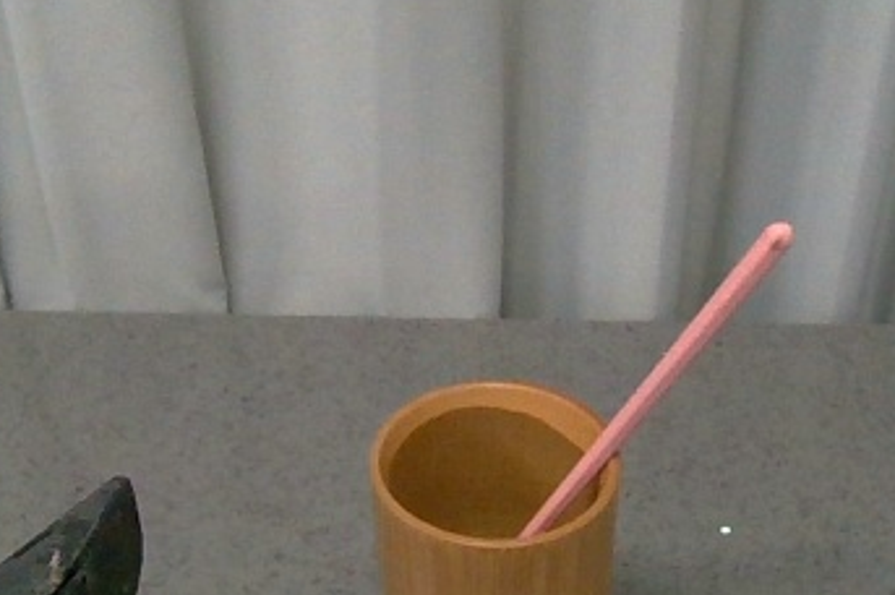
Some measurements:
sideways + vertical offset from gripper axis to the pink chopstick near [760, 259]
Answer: Right by 7.7 centimeters and down by 7.6 centimeters
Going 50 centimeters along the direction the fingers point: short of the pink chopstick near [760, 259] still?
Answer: Nope
